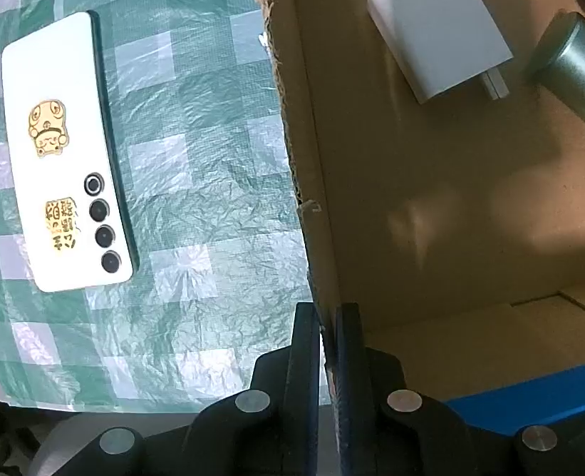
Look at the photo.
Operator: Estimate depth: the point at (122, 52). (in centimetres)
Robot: 21.8 cm.
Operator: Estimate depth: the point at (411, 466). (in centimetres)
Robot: 7.0 cm.
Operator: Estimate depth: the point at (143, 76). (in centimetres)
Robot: 21.9 cm.
